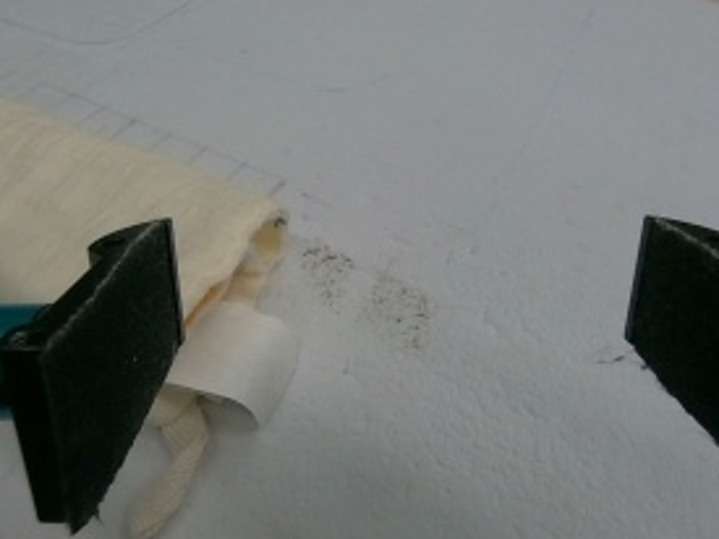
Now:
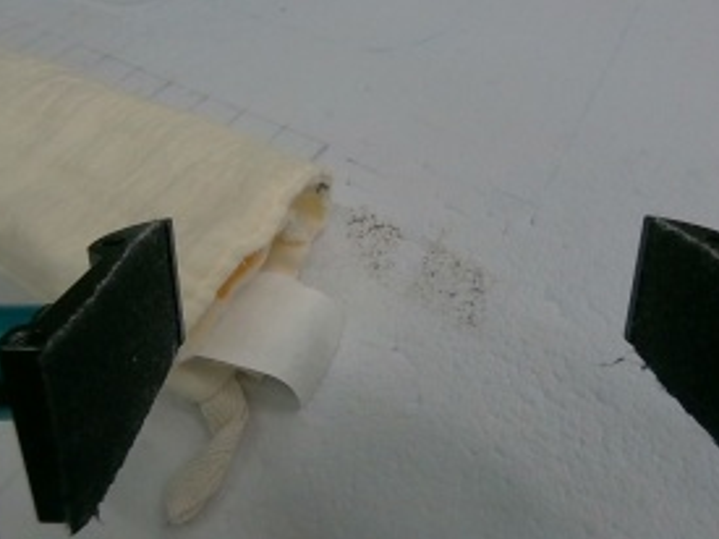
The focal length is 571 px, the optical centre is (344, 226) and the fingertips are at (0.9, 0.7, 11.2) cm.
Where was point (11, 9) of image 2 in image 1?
out of view
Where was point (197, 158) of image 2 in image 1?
[163, 195]
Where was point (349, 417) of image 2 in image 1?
[302, 436]
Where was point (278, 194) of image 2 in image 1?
[240, 228]
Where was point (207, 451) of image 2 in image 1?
[169, 471]
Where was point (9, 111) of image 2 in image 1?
out of view
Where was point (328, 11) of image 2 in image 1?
[285, 53]
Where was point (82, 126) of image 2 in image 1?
[49, 165]
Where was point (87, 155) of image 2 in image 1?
[59, 194]
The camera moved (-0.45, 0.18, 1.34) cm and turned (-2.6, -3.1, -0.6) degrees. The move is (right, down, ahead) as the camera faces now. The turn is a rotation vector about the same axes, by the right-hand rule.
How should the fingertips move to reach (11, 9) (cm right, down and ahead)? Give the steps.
Match in image 1: out of view, so can't triangulate
Depth by eye ≈ 28.0 cm
Right of the camera ≈ -16.5 cm
Down from the camera ≈ -10.8 cm
From the fingertips = (right, down, depth) − fingertips = (-16.5, -10.8, 28.0) − (0.9, 0.7, 11.2) = (-17.4, -11.5, 16.8) cm
Would closing now pinch that exact spot? no
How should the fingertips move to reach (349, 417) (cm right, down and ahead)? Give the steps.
Match in image 1: (302, 436)
Lens distortion: small
Without the rotation = (302, 436) rotated by (2.6, 3.1, 0.6) degrees = (331, 406)
Disparity in x = 331 − 349 = -18 px
Pixels from centre = 331 − 344 = -13 px
Depth = (focal length × move right − pixels from centre × move ahead) ÷ disparity = (571 × (-0.45) − (-13) × 1.34) ÷ (-18) = (-256.95 − (-17.42)) ÷ (-18) = -239.53 ÷ (-18) = 13.3 cm
Right of the camera = (x − centre x) × depth ÷ focal length = (349 − 344) × 13.3 ÷ 571 = 0.1 cm
Down from the camera = (y − centre y) × depth ÷ focal length = (417 − 226) × 13.3 ÷ 571 = 4.4 cm
From the fingertips = (right, down, depth) − fingertips = (0.1, 4.4, 13.3) − (0.9, 0.7, 11.2) = (-0.8, 3.7, 2.1) cm
Would closing now pinch that exact spot? no
